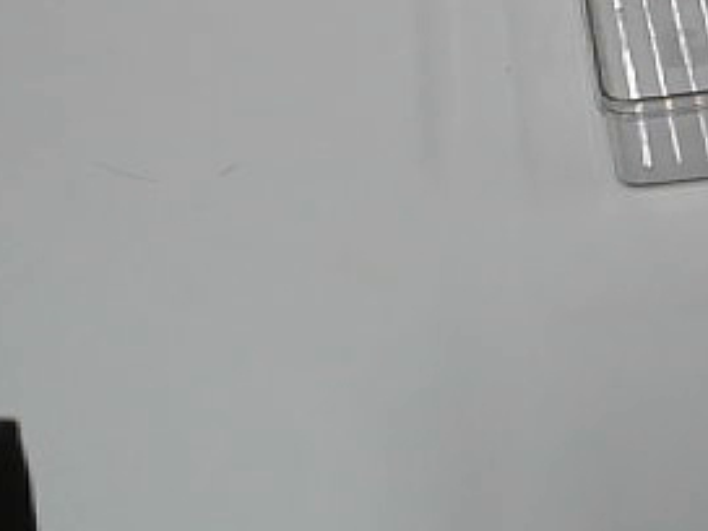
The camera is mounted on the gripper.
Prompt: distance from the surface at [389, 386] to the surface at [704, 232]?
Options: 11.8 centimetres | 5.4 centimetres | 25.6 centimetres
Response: 11.8 centimetres

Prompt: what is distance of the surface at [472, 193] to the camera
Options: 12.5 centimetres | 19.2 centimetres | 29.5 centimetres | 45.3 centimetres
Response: 45.3 centimetres

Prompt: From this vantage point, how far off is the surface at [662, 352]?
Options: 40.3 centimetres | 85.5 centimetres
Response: 40.3 centimetres

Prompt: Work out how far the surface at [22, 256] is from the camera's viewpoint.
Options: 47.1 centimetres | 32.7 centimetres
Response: 47.1 centimetres

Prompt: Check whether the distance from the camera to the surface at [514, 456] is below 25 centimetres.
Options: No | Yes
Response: No

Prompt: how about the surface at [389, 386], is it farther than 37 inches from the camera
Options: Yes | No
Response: No

